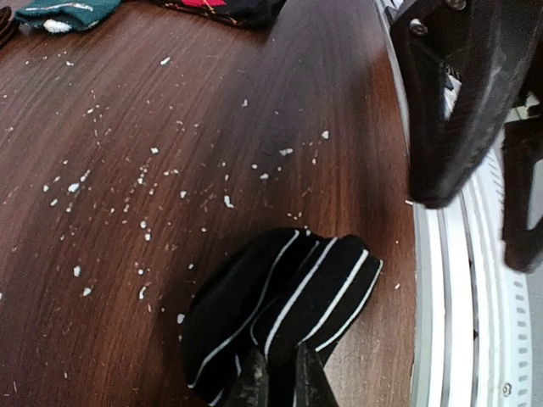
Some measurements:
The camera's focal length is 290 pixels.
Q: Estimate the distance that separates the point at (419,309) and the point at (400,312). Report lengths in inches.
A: 0.6
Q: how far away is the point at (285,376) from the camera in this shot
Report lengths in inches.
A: 3.1
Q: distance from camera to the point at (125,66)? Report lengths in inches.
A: 5.8
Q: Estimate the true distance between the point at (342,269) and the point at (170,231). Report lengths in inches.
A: 2.9
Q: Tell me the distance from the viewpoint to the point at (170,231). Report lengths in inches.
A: 4.6
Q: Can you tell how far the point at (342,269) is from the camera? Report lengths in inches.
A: 3.6
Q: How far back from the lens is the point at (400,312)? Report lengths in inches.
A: 5.3
